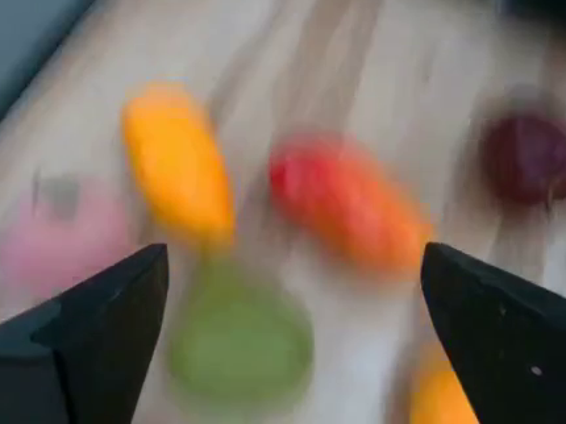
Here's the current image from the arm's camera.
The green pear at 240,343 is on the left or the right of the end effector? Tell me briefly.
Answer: Easy: left.
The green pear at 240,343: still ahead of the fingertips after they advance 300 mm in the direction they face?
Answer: No
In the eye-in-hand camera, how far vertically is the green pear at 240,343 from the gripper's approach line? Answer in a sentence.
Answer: It's 137 mm down.
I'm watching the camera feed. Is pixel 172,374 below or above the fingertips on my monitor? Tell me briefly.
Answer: In the image, pixel 172,374 is below the fingertips.
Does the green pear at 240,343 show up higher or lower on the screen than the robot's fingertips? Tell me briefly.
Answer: The green pear at 240,343 is lower in the 2D image.
